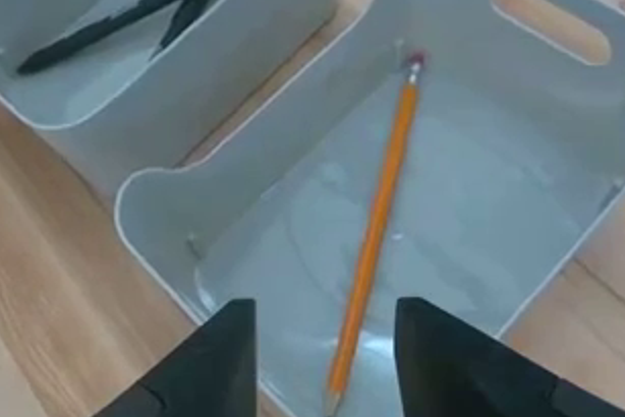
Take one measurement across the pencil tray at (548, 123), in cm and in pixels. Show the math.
Physical size ≈ 14.2 cm
Edges: (314, 61), (542, 288)
Size in pixels = √((542 - 314)² + (288 - 61)²) = 322 px
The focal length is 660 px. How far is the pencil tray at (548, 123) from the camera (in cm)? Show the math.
Distance = focal length · physical size / size in pixels = 660 · 14.2 / 322 = 29.1 cm
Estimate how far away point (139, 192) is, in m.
0.26
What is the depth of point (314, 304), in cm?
30.1
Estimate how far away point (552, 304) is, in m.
0.29
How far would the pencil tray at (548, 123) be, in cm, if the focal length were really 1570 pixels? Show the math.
Distance = focal length · physical size / size in pixels = 1570 · 14.2 / 322 = 69.2 cm
